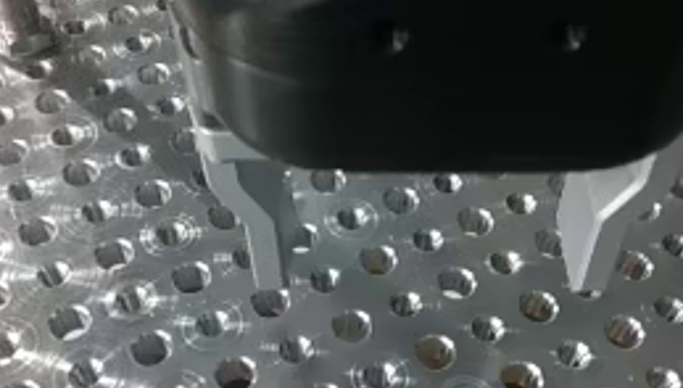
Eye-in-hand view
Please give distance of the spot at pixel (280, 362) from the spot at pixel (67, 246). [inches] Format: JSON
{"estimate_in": 2.4}

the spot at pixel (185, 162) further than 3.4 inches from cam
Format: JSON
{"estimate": true}

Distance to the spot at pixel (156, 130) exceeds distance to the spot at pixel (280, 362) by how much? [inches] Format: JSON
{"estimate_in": 1.7}

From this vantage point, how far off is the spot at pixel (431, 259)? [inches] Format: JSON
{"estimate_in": 7.7}

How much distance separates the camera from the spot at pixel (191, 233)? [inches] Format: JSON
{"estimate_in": 7.9}

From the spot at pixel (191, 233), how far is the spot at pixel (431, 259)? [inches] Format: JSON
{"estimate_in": 2.3}

